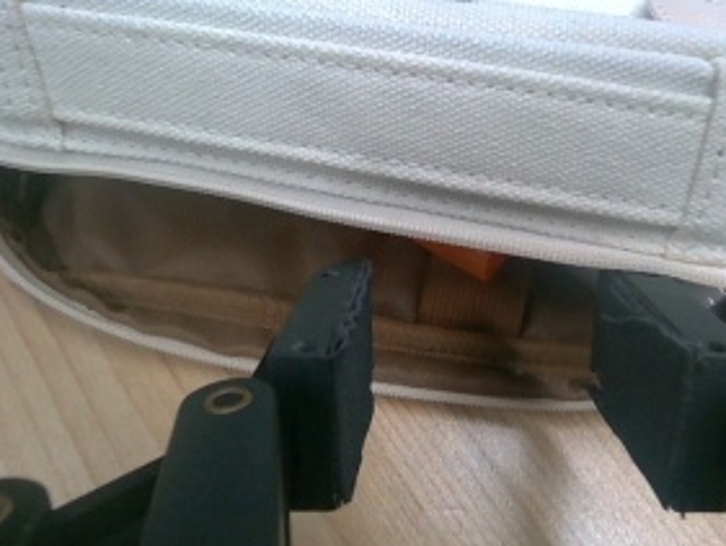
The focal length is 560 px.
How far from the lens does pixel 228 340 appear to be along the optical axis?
5.60 inches

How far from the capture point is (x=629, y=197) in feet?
0.269

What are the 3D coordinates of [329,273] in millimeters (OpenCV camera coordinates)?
(-5, 0, 98)

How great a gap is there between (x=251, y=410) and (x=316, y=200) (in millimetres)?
36

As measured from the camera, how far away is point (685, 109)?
71 mm

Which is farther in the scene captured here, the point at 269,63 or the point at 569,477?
the point at 569,477

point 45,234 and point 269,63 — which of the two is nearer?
point 269,63

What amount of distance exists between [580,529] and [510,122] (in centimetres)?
9.3

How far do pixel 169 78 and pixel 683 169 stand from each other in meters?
0.093

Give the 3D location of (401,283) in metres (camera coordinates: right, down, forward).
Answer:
(0.010, 0.003, 0.137)

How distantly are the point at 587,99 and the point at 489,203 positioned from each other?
0.026m

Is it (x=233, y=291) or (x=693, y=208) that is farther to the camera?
(x=233, y=291)

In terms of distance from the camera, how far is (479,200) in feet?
0.311

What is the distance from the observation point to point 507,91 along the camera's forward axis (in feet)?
0.249

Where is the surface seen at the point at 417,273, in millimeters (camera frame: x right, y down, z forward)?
(14, 0, 139)

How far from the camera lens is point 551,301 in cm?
12.6

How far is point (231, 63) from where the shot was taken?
0.096 m

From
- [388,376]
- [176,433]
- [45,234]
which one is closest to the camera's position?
[176,433]

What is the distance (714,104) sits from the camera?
0.070 meters

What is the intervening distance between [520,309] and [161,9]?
9.2 cm

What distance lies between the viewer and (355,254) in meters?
0.144

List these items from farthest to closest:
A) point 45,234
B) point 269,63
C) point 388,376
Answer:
1. point 45,234
2. point 388,376
3. point 269,63

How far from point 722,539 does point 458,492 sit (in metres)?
0.059
